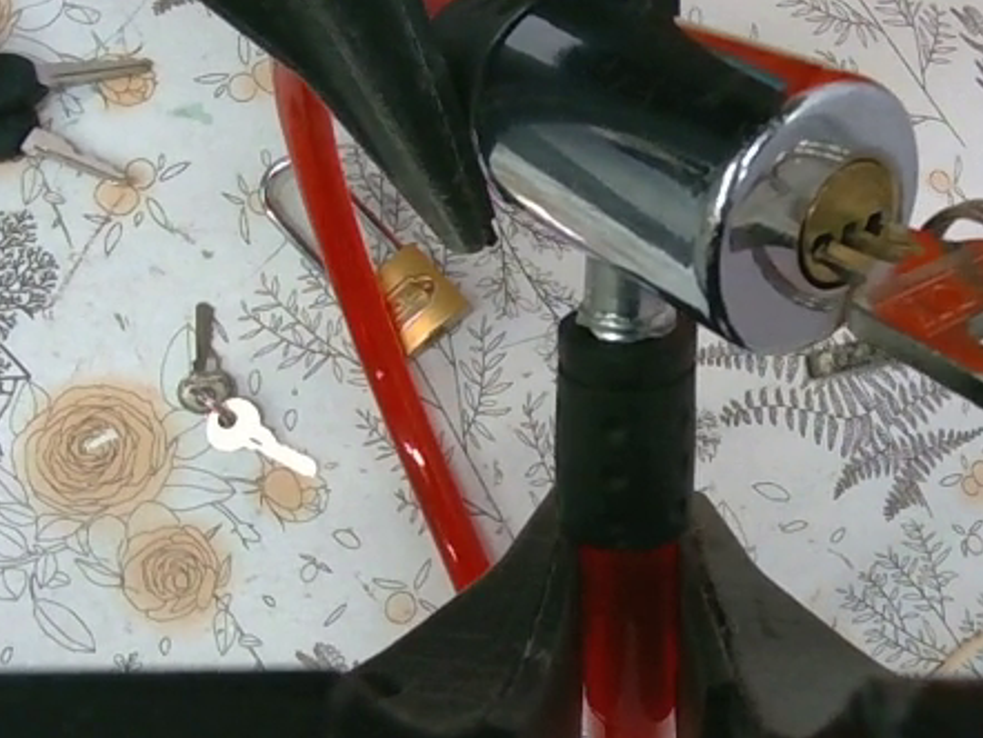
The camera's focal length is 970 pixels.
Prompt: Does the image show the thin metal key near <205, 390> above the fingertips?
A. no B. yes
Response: B

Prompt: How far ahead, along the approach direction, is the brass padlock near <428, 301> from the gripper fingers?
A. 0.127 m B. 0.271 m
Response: A

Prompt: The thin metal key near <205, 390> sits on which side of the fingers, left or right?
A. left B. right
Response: A

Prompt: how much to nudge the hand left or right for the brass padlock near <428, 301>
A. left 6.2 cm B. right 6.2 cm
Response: A

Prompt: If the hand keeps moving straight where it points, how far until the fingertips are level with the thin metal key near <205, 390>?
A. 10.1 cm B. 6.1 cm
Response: A

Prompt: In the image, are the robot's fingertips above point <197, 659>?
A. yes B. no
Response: A

